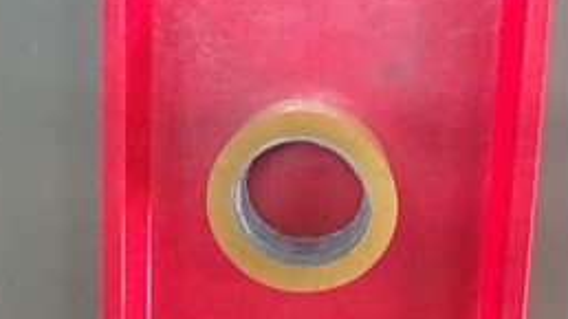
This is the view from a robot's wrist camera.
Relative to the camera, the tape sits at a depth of 51.4 centimeters.
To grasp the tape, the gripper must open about 11.2 centimeters.
